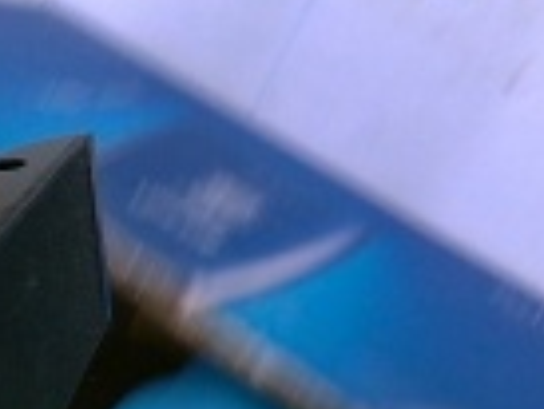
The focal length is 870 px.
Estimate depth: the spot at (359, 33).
About 300mm
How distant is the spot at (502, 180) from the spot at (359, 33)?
About 72mm
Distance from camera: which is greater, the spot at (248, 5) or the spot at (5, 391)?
The spot at (248, 5)
